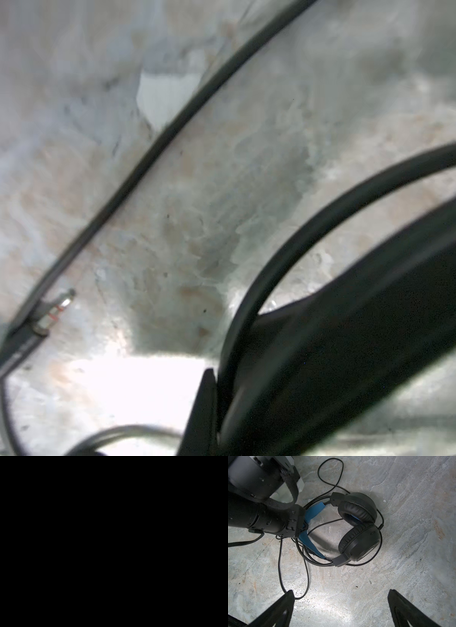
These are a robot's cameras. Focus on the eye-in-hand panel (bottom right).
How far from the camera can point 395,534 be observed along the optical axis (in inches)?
11.28

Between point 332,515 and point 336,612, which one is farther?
point 332,515

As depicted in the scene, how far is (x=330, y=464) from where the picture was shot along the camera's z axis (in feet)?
1.145

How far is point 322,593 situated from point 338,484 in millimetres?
333

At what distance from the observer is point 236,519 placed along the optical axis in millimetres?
128

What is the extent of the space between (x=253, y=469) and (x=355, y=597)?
0.303m

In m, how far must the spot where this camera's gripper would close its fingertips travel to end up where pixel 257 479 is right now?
0.150

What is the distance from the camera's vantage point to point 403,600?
0.230ft

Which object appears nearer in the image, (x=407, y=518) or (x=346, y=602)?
(x=346, y=602)

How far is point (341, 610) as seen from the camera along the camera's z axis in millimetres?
266

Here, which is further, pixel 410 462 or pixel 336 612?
pixel 410 462

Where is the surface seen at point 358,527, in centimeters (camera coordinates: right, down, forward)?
(3.4, -2.7, 20.1)

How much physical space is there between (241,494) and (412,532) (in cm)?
36.7

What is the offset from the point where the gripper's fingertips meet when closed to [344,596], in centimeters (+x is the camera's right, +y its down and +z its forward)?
(0.8, 9.4, 17.6)

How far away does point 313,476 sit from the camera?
34.7 centimetres

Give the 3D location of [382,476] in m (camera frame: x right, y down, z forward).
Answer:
(0.137, -0.204, 0.322)

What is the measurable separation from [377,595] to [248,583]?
0.395 metres

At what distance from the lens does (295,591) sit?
285 millimetres

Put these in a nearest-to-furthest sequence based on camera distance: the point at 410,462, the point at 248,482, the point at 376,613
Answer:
the point at 248,482 < the point at 376,613 < the point at 410,462

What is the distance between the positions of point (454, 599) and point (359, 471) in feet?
1.435

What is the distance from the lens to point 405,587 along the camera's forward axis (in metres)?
0.261

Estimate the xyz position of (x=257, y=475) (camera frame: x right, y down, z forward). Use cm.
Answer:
(-9.5, -6.9, 10.6)

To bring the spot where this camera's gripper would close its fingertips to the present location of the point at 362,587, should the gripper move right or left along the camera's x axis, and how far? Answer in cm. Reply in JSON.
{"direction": "right", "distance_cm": 5.9}

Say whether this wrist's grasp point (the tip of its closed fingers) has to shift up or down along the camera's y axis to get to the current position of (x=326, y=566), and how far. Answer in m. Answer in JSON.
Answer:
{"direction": "down", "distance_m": 0.022}

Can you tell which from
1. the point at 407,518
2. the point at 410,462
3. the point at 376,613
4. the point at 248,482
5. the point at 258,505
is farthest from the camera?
the point at 410,462

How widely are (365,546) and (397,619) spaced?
13.3cm

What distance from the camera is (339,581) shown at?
0.278 m
